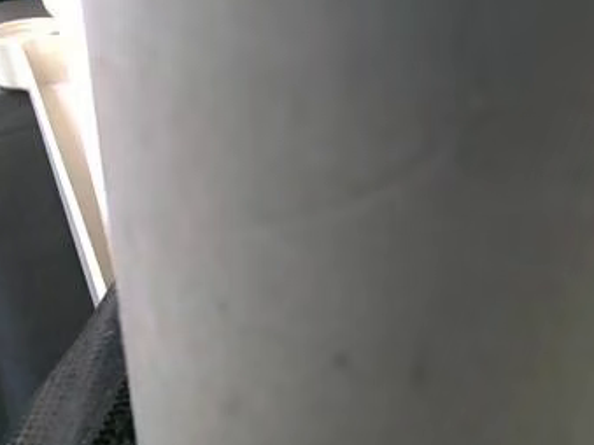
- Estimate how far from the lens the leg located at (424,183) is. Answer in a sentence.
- The estimated depth of the leg located at (424,183) from the camera is 4.6cm.
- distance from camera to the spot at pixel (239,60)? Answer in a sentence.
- The z-distance from the camera to the spot at pixel (239,60) is 4.4cm.
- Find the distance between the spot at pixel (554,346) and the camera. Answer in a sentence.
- The photo places the spot at pixel (554,346) at a depth of 5.2cm.
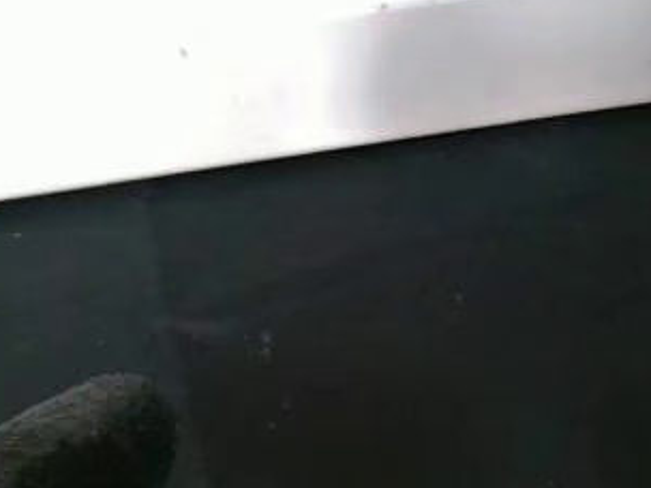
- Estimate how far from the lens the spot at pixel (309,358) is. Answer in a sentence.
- The estimated depth of the spot at pixel (309,358) from the camera is 18.6cm.
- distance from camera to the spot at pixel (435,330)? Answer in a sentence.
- The z-distance from the camera to the spot at pixel (435,330) is 18.8cm.
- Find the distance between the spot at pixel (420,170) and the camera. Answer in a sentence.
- The photo places the spot at pixel (420,170) at a depth of 21.3cm.
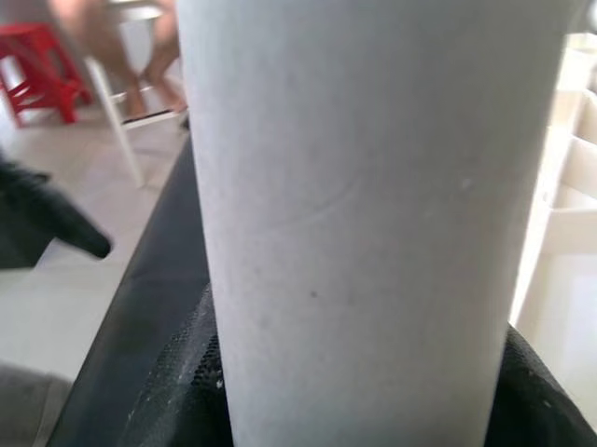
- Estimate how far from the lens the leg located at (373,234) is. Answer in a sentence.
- The estimated depth of the leg located at (373,234) from the camera is 4.6cm.
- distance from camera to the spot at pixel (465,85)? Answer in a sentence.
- The z-distance from the camera to the spot at pixel (465,85) is 4.0cm.
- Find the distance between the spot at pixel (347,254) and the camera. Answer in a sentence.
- The photo places the spot at pixel (347,254) at a depth of 4.8cm.
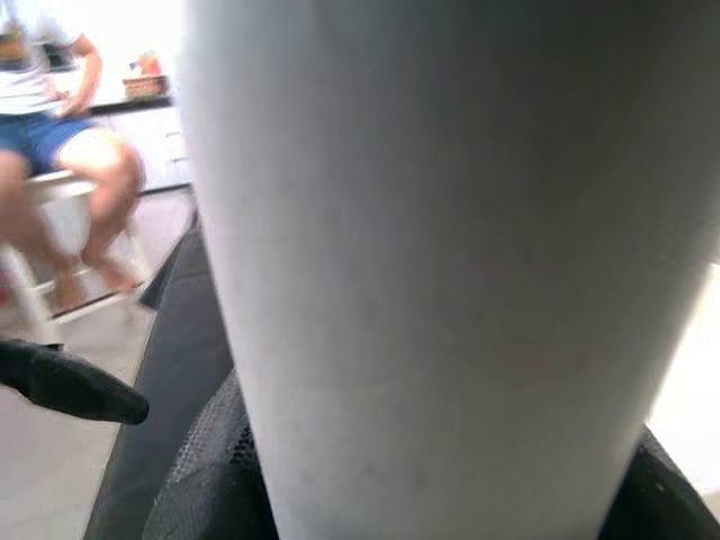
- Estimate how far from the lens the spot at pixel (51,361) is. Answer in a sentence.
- The estimated depth of the spot at pixel (51,361) from the camera is 21.0cm.
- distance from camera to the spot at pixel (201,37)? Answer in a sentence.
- The z-distance from the camera to the spot at pixel (201,37) is 4.4cm.
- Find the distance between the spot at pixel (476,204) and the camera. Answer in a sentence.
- The photo places the spot at pixel (476,204) at a depth of 4.2cm.
